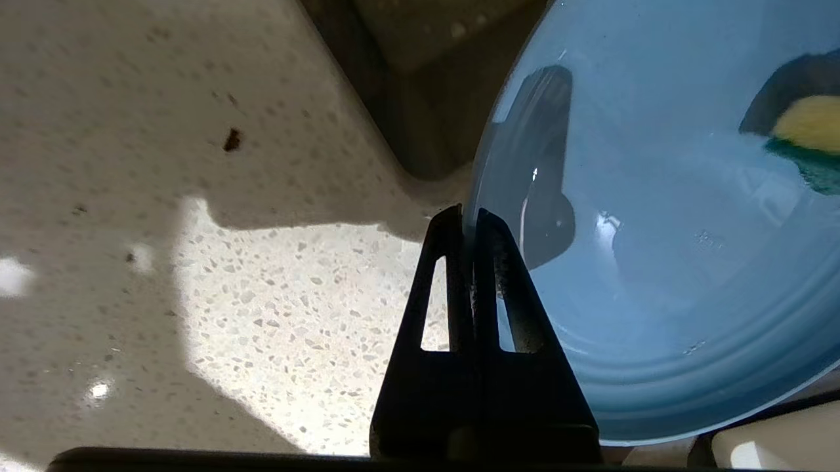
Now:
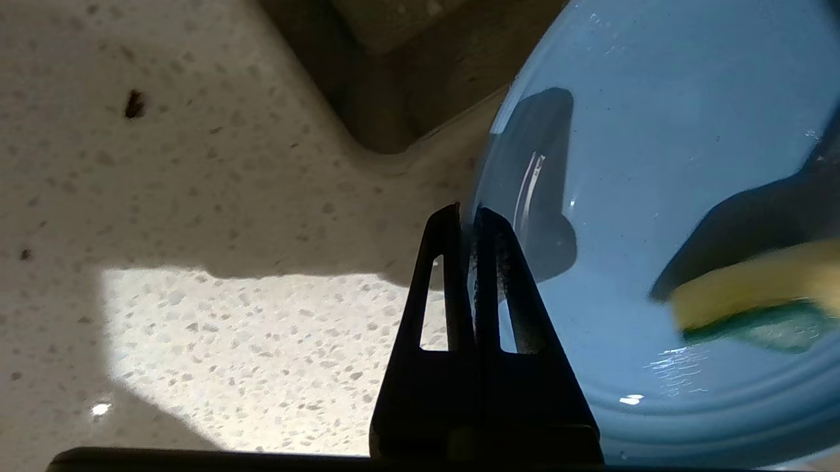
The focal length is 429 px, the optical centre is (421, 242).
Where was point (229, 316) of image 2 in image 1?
[290, 314]
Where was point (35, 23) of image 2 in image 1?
[165, 76]
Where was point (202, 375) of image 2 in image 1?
[261, 363]
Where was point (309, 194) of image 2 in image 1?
[367, 215]
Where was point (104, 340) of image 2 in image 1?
[184, 330]
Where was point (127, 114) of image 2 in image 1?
[226, 147]
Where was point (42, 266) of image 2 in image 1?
[142, 268]
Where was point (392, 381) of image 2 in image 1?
on the gripper
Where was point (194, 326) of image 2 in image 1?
[260, 322]
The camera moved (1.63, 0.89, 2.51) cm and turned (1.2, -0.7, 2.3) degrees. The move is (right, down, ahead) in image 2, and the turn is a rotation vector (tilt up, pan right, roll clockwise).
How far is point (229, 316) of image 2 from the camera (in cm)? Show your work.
Same point in image 1: (290, 314)
Lens distortion: small
Corrected for the turn = (290, 314) rotated by (-1.2, 0.7, -2.3) degrees = (298, 328)
Shift in x = 298 - 229 = 69 px
Pixels from centre = 298 - 421 = -123 px
Depth = (focal length * move right - pixels from centre * move ahead) / shift = (429 * 1.63 - (-123) * 2.51) / 69 = (699.27 - (-308.73)) / 69 = 1008 / 69 = 14.6 cm
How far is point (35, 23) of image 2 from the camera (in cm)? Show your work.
Same point in image 1: (165, 76)
Lens distortion: small
Corrected for the turn = (165, 76) rotated by (-1.2, 0.7, -2.3) degrees = (168, 98)
Shift in x = 168 - 35 = 133 px
Pixels from centre = 168 - 421 = -253 px
Depth = (focal length * move right - pixels from centre * move ahead) / shift = (429 * 1.63 - (-253) * 2.51) / 133 = (699.27 - (-635.03)) / 133 = 1334.3 / 133 = 10.0 cm
